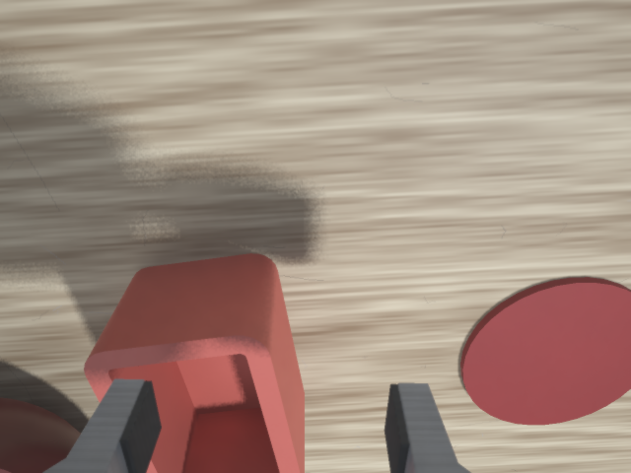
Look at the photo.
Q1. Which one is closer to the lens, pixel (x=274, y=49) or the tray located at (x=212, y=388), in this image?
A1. pixel (x=274, y=49)

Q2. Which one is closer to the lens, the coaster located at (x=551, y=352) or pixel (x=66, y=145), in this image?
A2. pixel (x=66, y=145)

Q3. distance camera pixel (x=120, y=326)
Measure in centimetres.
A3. ~15.5 centimetres

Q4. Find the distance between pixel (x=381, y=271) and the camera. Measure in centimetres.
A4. ~18.9 centimetres

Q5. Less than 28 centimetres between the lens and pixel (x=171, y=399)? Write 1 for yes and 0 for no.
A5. 1

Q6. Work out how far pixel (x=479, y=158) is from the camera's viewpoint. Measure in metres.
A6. ~0.166 metres

